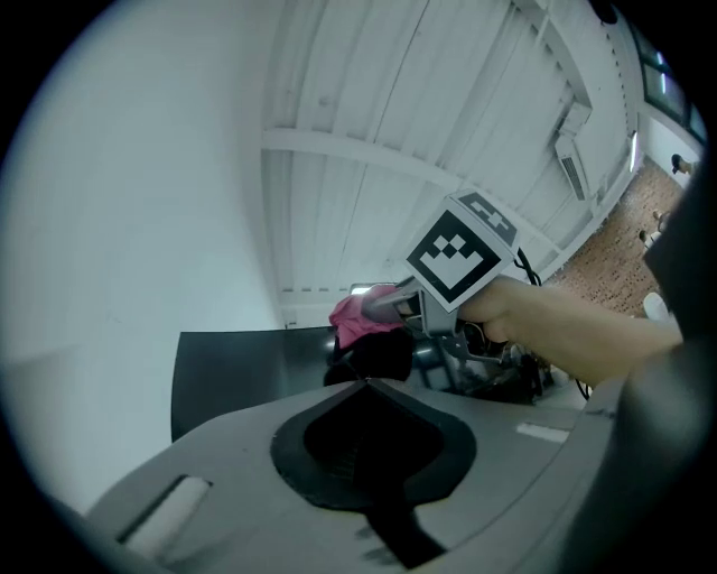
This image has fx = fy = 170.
[INFO] pixel (x=366, y=165) depth from viewpoint: 1.072m
[INFO] the cloth seen at (x=360, y=318) depth: 0.252m
[INFO] Euclidean distance the cloth seen at (x=360, y=318) to pixel (x=366, y=165): 1.250m
[INFO] distance camera to pixel (x=449, y=166): 1.133m
[INFO] lens-to-pixel (x=303, y=138) distance: 0.752m
[INFO] direct distance pixel (x=279, y=295)–pixel (x=449, y=166): 2.283m
[INFO] pixel (x=466, y=333) depth: 0.164m
[INFO] more remote of pixel (x=279, y=295) and pixel (x=402, y=302): pixel (x=279, y=295)
